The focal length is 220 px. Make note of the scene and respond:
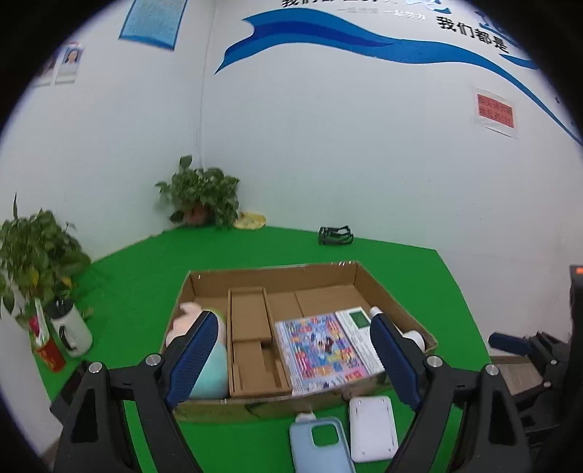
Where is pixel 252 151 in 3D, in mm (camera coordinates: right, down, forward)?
(-227, -556, 1165)

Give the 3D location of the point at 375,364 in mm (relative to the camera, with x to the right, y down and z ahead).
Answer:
(137, 190, 322)

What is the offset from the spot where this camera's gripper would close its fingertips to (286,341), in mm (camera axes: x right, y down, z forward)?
(-11, 128, 247)

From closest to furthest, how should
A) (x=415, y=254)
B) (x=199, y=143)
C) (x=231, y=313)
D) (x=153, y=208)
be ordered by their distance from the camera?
(x=231, y=313) → (x=415, y=254) → (x=153, y=208) → (x=199, y=143)

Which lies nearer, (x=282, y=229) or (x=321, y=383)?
(x=321, y=383)

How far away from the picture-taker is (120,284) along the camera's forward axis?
609 mm

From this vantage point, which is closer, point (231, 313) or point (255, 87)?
point (231, 313)

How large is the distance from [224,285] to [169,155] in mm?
984

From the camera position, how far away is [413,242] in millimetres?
1013

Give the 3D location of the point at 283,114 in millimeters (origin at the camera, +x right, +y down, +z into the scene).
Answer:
(-48, -711, 1026)

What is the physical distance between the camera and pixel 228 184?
118.8 centimetres

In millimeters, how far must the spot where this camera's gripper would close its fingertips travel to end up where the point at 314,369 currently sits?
248

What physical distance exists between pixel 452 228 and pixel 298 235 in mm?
786

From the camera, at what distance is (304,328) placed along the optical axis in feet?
1.345

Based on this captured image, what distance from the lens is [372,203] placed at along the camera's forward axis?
3.388 ft

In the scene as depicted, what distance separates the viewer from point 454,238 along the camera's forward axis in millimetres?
914

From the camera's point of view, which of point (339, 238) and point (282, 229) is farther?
point (282, 229)

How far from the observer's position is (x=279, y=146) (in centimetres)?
110.3

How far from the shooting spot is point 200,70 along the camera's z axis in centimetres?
102.8

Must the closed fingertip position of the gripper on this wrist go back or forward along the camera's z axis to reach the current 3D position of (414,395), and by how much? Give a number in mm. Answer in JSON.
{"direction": "back", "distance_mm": 70}

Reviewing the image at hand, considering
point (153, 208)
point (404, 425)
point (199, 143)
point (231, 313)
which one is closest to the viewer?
point (404, 425)

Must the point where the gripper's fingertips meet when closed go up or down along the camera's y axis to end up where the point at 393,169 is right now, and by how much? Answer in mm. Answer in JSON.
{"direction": "up", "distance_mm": 413}

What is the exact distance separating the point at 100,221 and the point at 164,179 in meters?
0.458

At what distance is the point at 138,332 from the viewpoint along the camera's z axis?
42.4 centimetres

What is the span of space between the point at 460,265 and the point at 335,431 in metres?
1.085

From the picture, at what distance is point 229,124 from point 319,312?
1182mm

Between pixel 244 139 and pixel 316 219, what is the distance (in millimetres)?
617
